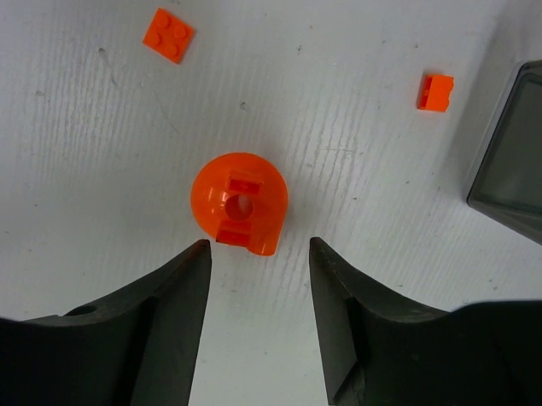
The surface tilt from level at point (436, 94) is 4°.
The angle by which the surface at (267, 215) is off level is 24°.
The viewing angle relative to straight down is 18°.
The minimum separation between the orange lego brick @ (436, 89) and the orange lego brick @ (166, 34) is 10.6 centimetres.
